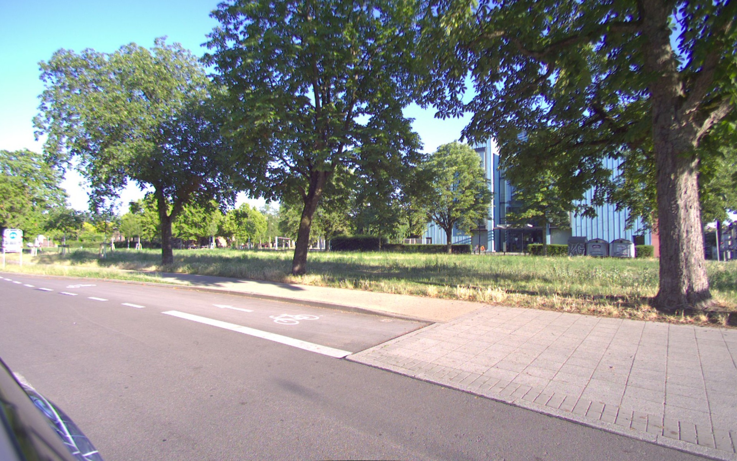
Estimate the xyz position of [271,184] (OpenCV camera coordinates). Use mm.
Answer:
(-3141, -1474, 13140)

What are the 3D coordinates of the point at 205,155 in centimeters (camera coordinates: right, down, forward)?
(-750, -344, 1832)

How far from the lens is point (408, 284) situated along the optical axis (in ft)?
34.7

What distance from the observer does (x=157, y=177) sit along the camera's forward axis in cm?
1613

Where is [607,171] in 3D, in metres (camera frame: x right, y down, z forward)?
(7.57, -1.75, 11.87)

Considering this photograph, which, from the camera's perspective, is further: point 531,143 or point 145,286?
point 145,286

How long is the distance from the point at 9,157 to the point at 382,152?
5365 cm

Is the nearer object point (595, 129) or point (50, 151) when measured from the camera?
point (595, 129)

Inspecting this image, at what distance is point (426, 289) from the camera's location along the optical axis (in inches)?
369

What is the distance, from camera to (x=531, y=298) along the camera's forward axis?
313 inches

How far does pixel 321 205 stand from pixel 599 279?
33.7 ft

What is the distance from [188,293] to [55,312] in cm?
318

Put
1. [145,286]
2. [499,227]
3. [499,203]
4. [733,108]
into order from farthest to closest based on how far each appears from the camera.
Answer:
1. [499,203]
2. [499,227]
3. [145,286]
4. [733,108]

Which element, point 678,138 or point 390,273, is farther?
point 390,273

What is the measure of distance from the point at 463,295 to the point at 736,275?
291 inches

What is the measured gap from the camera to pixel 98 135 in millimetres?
15489

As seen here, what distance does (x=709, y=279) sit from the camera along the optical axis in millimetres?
6290

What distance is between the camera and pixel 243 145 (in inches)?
501

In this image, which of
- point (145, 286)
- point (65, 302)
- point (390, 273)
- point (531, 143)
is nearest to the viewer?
point (65, 302)

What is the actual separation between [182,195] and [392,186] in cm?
1110

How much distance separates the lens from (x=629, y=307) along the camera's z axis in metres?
6.73

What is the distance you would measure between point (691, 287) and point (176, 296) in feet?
36.4

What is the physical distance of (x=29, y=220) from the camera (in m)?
42.8
